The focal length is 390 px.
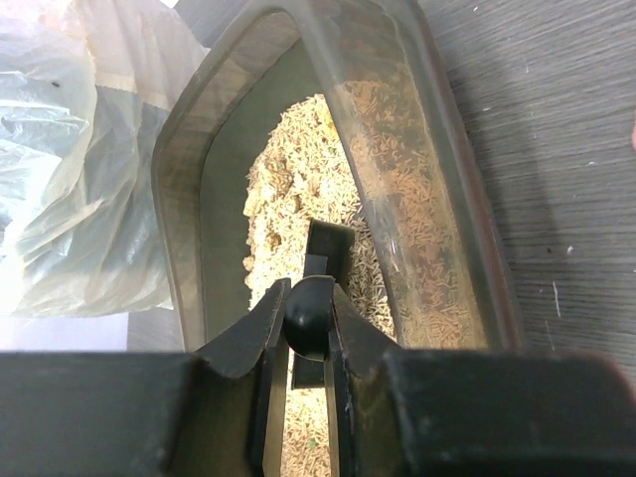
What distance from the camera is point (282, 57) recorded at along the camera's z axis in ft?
0.87

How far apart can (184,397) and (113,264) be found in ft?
1.08

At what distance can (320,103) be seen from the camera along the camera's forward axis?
310 mm

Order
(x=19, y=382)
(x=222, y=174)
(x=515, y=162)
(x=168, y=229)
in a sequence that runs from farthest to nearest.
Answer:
(x=222, y=174)
(x=168, y=229)
(x=515, y=162)
(x=19, y=382)

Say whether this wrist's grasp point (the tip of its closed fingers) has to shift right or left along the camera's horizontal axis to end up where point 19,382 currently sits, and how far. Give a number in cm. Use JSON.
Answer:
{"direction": "left", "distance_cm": 2.3}

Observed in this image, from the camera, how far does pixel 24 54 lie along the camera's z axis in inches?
7.70

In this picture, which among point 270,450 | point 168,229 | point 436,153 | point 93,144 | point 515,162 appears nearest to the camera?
point 270,450

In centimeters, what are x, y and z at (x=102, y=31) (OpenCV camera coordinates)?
(-13.9, -14.0, 25.5)

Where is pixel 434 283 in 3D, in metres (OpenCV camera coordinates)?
(0.046, 0.015, 0.145)

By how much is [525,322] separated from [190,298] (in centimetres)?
23.9

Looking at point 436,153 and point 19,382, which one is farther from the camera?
point 436,153

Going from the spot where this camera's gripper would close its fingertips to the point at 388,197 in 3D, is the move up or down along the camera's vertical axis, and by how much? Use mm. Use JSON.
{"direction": "up", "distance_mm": 36}

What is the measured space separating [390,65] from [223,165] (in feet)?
0.73

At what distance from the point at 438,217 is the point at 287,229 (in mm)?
177

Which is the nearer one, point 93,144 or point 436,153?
point 436,153

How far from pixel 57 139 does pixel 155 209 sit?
106 millimetres

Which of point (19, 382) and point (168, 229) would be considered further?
point (168, 229)

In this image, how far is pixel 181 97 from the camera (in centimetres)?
27.9

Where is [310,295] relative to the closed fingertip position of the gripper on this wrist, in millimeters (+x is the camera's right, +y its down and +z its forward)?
(2, -2, -34)

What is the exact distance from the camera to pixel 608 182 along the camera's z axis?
17.5cm

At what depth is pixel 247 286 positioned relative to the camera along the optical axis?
351 mm

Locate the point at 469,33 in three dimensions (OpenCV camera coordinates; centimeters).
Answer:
(9.5, -12.6, 23.3)

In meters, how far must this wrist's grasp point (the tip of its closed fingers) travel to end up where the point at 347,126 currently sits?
0.07

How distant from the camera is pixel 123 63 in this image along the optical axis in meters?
0.27

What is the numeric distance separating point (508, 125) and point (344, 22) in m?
0.10

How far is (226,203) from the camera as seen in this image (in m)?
0.37

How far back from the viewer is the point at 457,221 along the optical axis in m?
0.16
